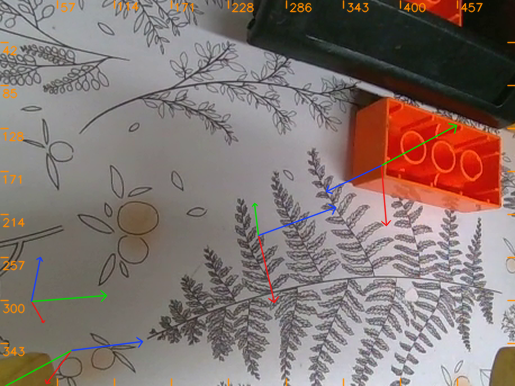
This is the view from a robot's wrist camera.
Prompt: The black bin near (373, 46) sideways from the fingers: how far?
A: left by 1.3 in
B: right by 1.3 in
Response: B

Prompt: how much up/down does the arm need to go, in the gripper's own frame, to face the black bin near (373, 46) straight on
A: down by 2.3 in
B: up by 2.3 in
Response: B

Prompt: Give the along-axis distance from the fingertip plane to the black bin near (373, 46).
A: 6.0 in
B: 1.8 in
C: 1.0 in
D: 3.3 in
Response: D

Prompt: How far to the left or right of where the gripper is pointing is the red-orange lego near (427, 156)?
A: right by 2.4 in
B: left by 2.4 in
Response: A

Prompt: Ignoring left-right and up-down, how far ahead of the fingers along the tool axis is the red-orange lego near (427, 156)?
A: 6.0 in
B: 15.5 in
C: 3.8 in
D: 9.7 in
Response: C

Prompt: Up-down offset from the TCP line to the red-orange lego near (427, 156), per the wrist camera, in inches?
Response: Up by 0.6 in

